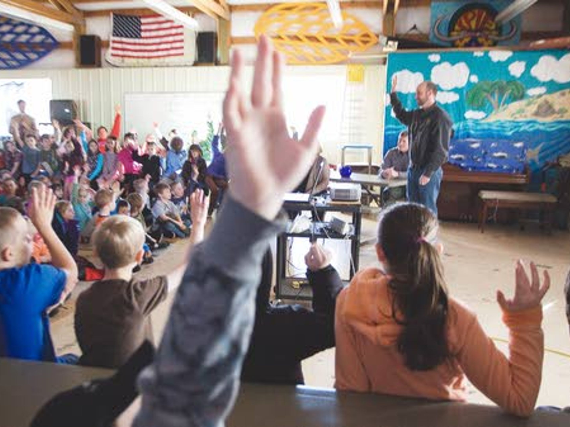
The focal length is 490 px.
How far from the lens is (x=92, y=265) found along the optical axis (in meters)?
4.27

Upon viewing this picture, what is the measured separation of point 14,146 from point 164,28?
11.9 feet

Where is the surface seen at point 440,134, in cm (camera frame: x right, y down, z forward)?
(143, -72, 461)

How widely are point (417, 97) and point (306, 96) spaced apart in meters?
4.53

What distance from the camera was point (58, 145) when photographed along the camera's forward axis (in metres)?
7.30

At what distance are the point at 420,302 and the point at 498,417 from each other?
0.29m

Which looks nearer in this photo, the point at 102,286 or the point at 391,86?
the point at 102,286

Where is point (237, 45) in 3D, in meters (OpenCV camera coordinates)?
(-0.82, -2.85, 8.24)

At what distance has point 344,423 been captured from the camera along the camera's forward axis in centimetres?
106

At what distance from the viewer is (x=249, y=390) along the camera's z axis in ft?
3.89

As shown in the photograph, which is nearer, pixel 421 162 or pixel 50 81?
pixel 421 162

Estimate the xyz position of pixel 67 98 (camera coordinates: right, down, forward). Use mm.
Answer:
(-4456, -2359, 9719)

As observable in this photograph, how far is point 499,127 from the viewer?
753 centimetres

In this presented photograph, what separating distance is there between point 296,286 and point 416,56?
527 centimetres

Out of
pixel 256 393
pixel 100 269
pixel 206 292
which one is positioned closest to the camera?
pixel 206 292

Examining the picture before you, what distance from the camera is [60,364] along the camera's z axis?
1.28 m

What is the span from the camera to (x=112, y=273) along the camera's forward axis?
59.2 inches

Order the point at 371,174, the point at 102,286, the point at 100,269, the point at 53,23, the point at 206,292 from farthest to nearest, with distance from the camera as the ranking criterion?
1. the point at 53,23
2. the point at 371,174
3. the point at 100,269
4. the point at 102,286
5. the point at 206,292

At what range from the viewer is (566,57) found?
7217mm

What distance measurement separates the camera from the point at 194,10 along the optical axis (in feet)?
30.6

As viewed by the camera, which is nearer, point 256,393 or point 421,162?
point 256,393

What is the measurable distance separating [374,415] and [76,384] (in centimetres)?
71

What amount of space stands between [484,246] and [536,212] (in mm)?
2258
